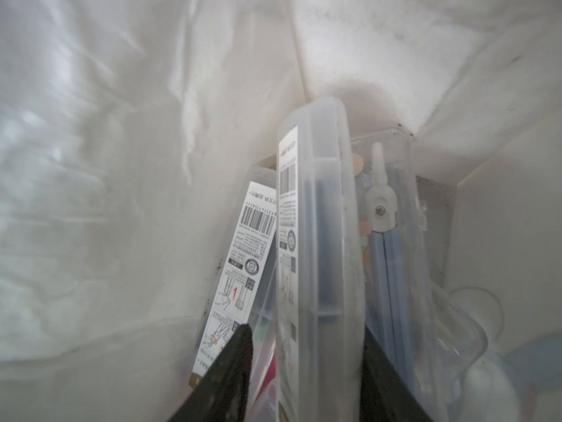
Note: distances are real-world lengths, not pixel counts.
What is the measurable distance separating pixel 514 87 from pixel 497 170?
0.06 metres

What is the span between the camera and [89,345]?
0.10 m

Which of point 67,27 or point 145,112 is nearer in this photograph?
point 67,27

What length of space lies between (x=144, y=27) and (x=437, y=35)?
3.03 inches

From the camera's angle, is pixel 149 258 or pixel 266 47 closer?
pixel 266 47

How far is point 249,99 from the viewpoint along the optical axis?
0.10 meters

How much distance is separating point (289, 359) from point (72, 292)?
0.274ft

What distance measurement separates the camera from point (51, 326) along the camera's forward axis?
93 mm

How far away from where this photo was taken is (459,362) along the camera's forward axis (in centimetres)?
10.1

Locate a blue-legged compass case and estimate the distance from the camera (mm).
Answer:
[389, 238], 95 mm

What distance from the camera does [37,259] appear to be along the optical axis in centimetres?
8.0

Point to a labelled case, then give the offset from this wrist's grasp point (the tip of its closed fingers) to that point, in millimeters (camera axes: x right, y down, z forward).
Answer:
[243,255], offset (-25, -28, 25)

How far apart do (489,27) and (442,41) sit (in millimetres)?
10

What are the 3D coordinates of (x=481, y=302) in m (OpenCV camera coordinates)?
(0.109, 0.047, 0.122)

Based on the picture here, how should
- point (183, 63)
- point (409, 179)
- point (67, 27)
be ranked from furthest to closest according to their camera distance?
point (409, 179), point (183, 63), point (67, 27)

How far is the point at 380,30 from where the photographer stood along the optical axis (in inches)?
2.67

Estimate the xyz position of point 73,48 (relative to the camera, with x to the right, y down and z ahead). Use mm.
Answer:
(-46, -34, 55)

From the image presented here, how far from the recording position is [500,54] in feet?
0.21

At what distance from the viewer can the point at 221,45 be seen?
0.08 meters
